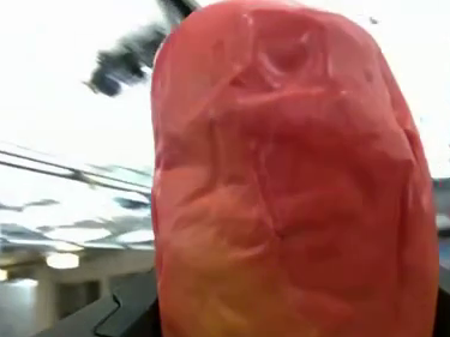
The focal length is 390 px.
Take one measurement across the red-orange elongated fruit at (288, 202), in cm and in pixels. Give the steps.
Physical size ≈ 5.2 cm
Edge pixels: (153, 202), (431, 202)
Apparent size = 431 − 153 = 278 px
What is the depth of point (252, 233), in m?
0.065
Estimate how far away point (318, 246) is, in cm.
6.5
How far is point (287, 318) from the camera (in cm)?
6.5
